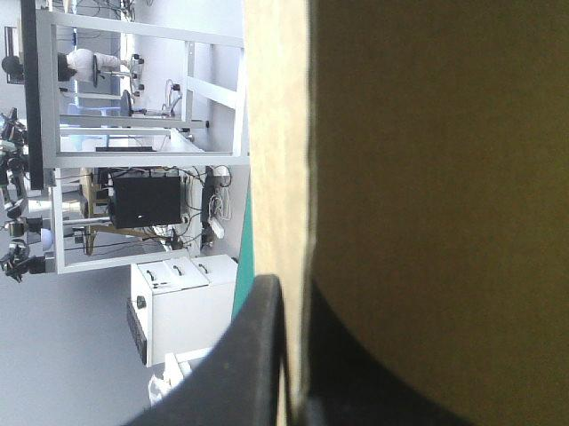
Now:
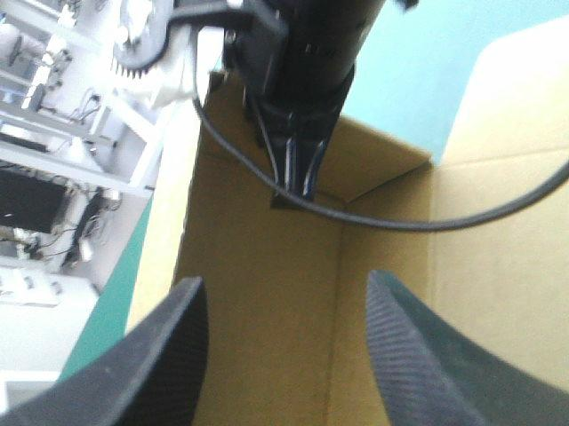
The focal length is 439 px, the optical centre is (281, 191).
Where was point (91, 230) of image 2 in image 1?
[214, 209]
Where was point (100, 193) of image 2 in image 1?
[210, 174]
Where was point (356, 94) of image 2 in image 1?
out of view
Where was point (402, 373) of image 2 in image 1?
on the gripper
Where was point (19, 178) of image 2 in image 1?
[137, 181]
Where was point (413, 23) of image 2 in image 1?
out of view
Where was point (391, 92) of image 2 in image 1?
out of view
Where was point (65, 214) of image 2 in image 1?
[187, 202]
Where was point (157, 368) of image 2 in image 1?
on the gripper
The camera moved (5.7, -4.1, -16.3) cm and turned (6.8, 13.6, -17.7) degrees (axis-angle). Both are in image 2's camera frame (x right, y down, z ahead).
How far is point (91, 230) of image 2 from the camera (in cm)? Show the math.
Same point in image 1: (214, 209)
Lens distortion: small
With the camera's turn undone = (214, 209) rotated by (-6.8, -13.6, 17.7) degrees = (91, 224)
Shift in y = 224 − 230 = -6 px, too small to triangulate
Depth by eye ≈ 300.1 cm
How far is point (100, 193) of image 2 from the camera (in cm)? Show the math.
Same point in image 1: (210, 174)
Lens distortion: small
With the camera's turn undone = (210, 174) rotated by (-6.8, -13.6, 17.7) degrees = (99, 187)
Shift in y = 187 − 193 = -6 px, too small to triangulate
Depth by eye ≈ 290.1 cm
